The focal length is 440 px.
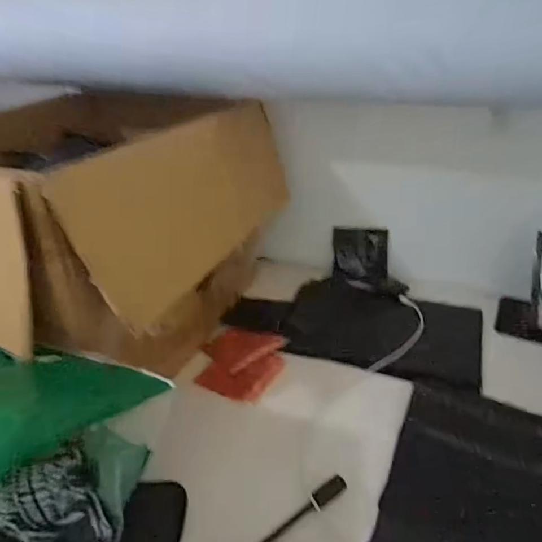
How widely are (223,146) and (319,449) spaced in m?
0.517

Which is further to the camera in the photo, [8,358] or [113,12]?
[113,12]

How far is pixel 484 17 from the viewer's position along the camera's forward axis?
84.7 centimetres

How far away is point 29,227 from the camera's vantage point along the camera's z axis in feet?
1.605

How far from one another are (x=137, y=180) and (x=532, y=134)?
733 mm

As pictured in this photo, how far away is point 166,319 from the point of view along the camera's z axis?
75.1cm

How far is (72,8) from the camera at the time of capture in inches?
57.25

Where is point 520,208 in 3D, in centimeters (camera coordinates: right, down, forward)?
(49.1, -12.4, 86.1)

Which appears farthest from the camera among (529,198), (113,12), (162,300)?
(113,12)

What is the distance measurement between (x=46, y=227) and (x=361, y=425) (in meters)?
0.510

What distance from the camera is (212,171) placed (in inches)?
29.91

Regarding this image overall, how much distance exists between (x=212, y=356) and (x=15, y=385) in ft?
1.334

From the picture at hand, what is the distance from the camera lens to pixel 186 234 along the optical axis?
0.758m

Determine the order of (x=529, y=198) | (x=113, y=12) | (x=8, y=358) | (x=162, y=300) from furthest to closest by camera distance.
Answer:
1. (x=113, y=12)
2. (x=529, y=198)
3. (x=162, y=300)
4. (x=8, y=358)

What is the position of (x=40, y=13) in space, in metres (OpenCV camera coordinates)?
(-0.763, -0.854, 1.449)

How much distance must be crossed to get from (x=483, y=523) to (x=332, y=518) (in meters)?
0.183

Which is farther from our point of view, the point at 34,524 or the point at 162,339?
the point at 162,339

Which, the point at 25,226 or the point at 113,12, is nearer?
the point at 25,226

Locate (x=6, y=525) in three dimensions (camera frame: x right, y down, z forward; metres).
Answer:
(-0.269, 0.259, 0.445)

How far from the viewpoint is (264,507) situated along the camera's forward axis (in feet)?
2.129

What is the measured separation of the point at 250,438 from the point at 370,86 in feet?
2.624

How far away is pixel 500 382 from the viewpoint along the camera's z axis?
76.7 centimetres

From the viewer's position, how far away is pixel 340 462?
2.027 feet
